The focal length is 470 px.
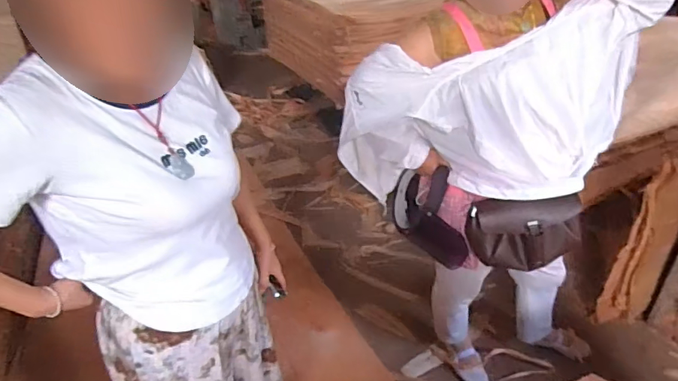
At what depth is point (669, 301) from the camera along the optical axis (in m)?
1.773

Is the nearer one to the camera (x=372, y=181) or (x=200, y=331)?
(x=200, y=331)

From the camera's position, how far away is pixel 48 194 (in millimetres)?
658

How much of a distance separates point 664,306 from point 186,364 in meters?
1.776

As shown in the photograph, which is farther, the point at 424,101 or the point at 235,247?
the point at 424,101

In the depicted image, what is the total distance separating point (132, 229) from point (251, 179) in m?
2.196

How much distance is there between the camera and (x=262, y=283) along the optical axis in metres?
1.059

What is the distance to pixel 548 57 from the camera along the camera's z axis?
1.056m

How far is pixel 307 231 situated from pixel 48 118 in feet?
6.315

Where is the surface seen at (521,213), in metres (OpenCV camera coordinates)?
(0.434, 0.055, 1.126)

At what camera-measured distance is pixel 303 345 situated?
1.823 meters

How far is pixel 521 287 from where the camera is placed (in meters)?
1.584

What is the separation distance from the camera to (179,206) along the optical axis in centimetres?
71.4

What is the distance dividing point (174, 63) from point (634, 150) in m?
2.520

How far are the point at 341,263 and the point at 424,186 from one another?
122.2 centimetres

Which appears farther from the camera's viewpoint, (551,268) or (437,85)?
(551,268)

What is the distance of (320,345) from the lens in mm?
1815

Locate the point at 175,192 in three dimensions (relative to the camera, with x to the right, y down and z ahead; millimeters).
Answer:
(-243, 3, 703)

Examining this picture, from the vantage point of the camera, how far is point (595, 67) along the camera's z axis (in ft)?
3.633

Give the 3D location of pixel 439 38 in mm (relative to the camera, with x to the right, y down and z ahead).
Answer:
(225, -340, 1064)

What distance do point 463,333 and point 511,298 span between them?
267 millimetres

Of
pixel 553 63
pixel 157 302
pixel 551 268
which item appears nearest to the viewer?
pixel 157 302

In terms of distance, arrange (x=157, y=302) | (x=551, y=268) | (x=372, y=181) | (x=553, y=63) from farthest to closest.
(x=551, y=268) > (x=372, y=181) > (x=553, y=63) > (x=157, y=302)
